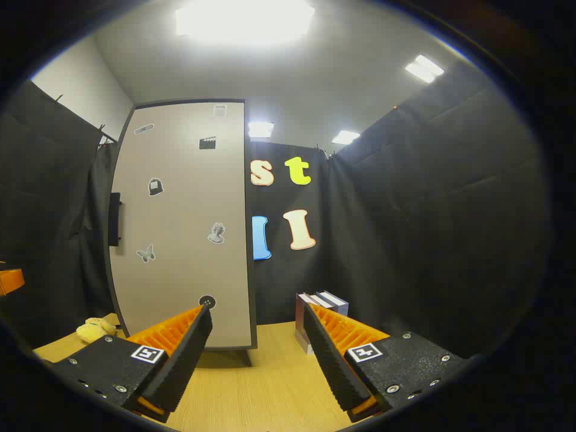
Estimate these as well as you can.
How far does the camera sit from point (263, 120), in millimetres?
2672
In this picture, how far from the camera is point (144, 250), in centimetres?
35.0
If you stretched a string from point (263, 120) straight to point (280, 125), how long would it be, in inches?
12.0
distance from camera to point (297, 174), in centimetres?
142.0
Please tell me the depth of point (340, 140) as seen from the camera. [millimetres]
3020
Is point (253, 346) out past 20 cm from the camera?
yep
